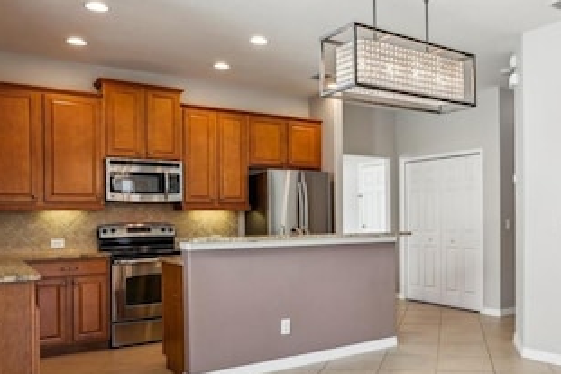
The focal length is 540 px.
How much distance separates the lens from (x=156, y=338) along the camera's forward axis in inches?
217

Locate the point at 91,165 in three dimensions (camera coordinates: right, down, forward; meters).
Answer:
(-1.72, -0.19, 5.63)

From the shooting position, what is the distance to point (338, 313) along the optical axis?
14.9ft

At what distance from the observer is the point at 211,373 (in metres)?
4.03

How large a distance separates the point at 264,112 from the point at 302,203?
4.15 ft

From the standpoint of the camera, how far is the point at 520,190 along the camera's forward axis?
4.35 metres

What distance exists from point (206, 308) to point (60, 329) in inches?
70.6

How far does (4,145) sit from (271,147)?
255 centimetres

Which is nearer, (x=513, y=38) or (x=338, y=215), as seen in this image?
(x=513, y=38)

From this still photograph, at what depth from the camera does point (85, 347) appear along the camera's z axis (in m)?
5.29

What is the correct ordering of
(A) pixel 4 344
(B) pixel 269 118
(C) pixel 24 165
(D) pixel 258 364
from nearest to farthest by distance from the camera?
(A) pixel 4 344 → (D) pixel 258 364 → (C) pixel 24 165 → (B) pixel 269 118

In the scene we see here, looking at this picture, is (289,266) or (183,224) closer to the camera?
(289,266)

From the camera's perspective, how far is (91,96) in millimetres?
5695

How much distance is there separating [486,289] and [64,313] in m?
4.40

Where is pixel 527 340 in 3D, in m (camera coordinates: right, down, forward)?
(2.08, 1.30, 4.16)

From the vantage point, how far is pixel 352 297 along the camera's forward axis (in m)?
4.61

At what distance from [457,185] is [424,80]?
3.85m

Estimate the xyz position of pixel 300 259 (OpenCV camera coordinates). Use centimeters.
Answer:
(19, 59, 442)

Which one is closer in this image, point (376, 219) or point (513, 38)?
point (513, 38)

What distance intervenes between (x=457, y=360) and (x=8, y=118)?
14.5 ft

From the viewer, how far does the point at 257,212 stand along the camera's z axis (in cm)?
636

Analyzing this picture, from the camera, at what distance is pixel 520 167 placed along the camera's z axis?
4343 millimetres

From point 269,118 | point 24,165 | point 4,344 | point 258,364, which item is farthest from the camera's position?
point 269,118
